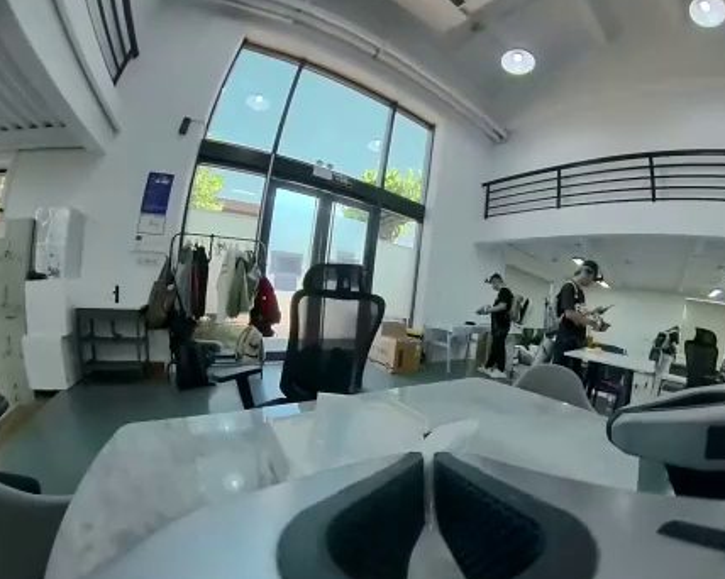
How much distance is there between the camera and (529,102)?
12.612 ft

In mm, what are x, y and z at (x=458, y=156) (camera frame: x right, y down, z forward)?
(1672, -2568, 4412)

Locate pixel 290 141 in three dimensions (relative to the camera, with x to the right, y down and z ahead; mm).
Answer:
(-1025, -2001, 3374)

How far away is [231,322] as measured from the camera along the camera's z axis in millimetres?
2899

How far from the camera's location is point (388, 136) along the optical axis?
4.094 metres

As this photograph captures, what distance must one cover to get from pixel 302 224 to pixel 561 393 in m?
3.460

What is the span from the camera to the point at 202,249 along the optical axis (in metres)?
2.645

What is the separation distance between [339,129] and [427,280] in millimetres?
2718

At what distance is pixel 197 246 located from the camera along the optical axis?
2664 mm

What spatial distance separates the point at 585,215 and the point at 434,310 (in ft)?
9.410

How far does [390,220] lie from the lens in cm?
425.5

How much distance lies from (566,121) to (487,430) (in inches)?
208.73

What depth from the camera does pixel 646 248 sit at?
2.383 metres

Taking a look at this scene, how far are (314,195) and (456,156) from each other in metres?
2.746

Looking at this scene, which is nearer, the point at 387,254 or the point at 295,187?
the point at 295,187

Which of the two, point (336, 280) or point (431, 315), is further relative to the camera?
point (431, 315)

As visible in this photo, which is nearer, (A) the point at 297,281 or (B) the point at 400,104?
(A) the point at 297,281

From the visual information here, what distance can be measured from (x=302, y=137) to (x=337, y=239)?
1511 millimetres

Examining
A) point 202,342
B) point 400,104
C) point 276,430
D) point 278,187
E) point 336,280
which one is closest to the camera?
point 276,430

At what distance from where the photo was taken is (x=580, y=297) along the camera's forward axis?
1.862 metres

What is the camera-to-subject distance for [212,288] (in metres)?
2.685

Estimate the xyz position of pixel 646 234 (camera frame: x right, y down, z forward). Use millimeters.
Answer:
(3607, -929, 2099)

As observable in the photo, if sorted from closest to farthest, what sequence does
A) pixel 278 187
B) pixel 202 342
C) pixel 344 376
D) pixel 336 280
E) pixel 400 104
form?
pixel 344 376 < pixel 336 280 < pixel 202 342 < pixel 278 187 < pixel 400 104
